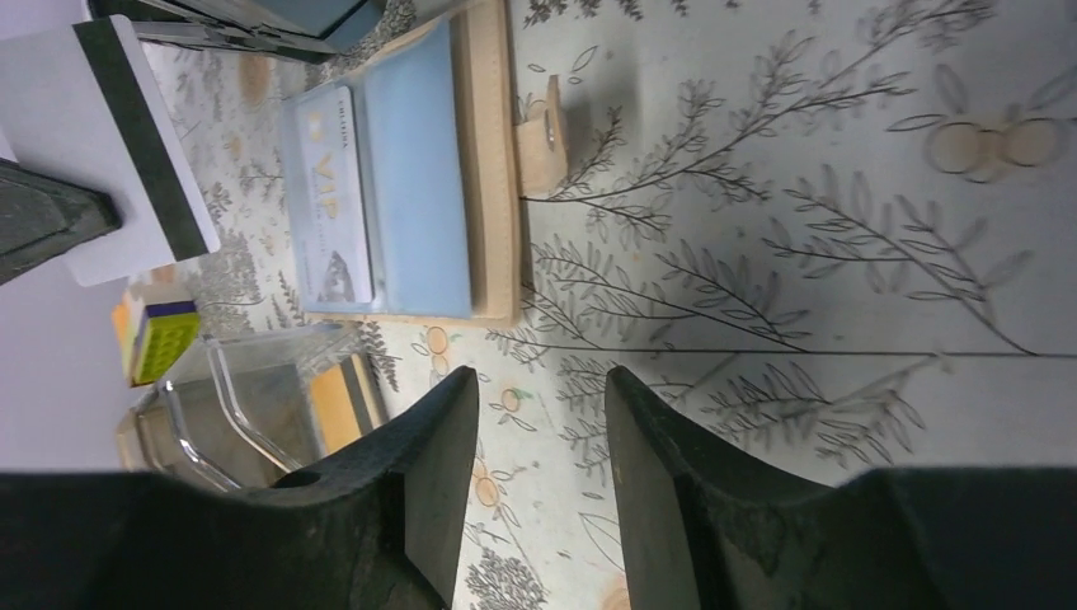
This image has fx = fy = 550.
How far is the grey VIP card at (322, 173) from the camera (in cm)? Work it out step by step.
True size: about 8.9 cm
Endpoints: (314, 92), (336, 303)
Size in pixels = sqrt((336 - 314)^2 + (303 - 92)^2) = 212 px
Distance = focal length * true size / size in pixels = 550 * 8.9 / 212 = 23.1 cm
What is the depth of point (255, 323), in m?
0.339
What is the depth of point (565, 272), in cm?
16.7
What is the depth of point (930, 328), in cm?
10.7
